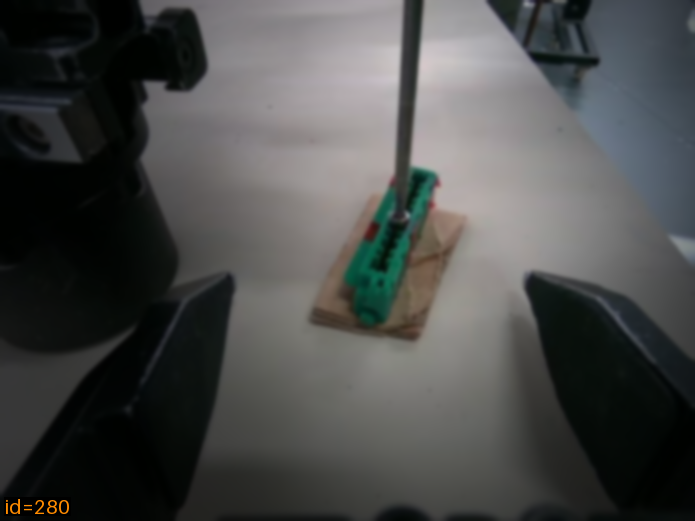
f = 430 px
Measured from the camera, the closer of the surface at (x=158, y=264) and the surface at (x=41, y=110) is the surface at (x=41, y=110).
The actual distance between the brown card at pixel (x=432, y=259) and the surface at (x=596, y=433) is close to 5.7 centimeters.
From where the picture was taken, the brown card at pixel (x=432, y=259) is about 11.6 centimeters away.
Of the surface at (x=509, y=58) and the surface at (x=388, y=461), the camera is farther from the surface at (x=509, y=58).
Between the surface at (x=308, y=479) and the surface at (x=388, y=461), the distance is 1.5 centimeters.
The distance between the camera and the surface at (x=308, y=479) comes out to 7.9 centimeters.
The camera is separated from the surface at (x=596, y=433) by 7.1 centimeters.
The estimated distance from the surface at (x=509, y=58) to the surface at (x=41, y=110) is 22.1 centimeters.
